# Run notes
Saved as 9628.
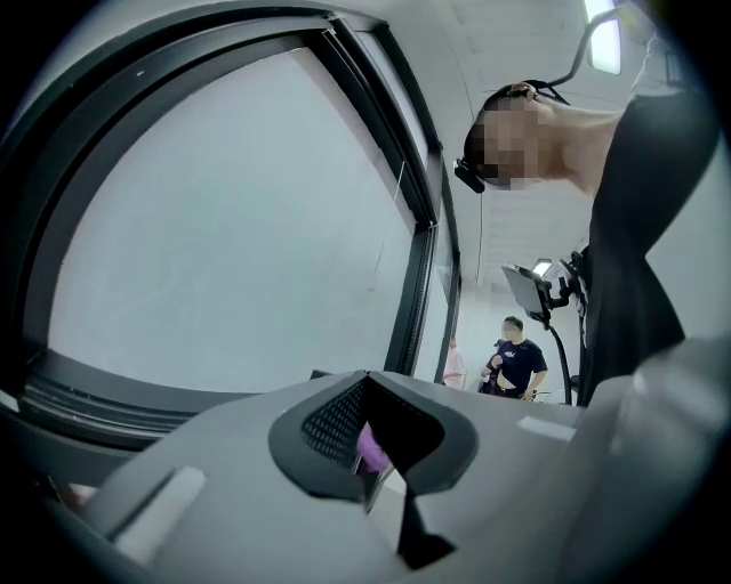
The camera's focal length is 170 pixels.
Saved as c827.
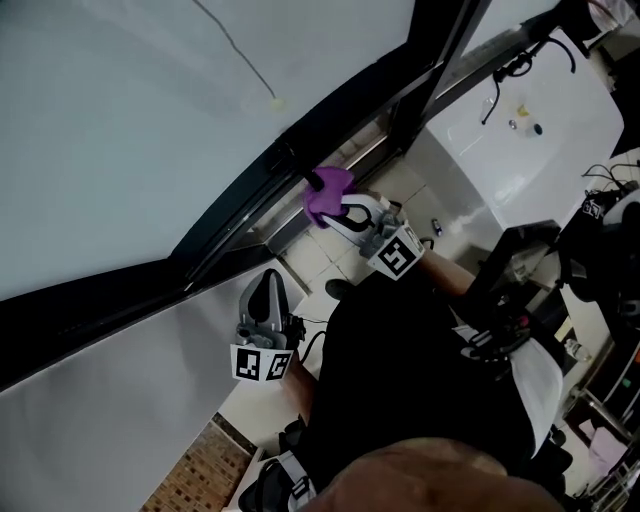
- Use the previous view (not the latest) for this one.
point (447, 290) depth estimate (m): 2.236
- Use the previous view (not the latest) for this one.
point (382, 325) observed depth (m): 0.588
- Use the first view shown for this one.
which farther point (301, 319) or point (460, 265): point (460, 265)
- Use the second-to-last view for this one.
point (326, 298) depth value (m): 0.358
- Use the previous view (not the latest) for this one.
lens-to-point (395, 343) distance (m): 0.643
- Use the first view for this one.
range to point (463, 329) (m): 3.040
